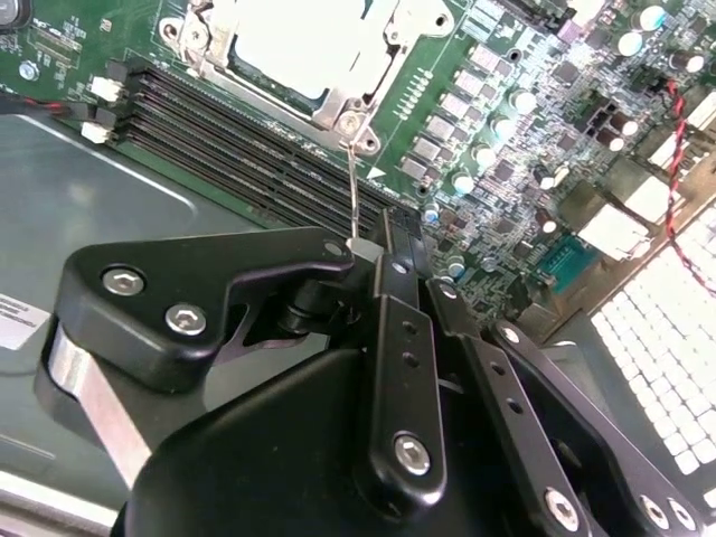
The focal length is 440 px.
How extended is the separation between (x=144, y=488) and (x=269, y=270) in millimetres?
51

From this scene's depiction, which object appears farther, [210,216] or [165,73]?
[210,216]

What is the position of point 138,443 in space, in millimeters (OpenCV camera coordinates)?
(-32, 26, 63)

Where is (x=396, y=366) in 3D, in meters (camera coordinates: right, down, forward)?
(0.007, 0.018, 0.080)

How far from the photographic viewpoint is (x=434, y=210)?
0.20 meters

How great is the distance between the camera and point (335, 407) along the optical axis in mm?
74

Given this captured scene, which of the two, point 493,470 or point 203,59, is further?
point 203,59

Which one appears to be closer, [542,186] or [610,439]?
[610,439]

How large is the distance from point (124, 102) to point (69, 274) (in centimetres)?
14.3

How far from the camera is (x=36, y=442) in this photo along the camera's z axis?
26.4 cm

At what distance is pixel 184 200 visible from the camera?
0.21 meters

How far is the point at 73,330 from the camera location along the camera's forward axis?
0.07 meters

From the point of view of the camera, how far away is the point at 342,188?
0.21 metres

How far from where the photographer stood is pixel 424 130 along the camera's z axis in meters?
0.19

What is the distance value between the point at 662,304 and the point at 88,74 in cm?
25.2

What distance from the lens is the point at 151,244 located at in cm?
8.4

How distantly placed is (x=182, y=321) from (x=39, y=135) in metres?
0.18
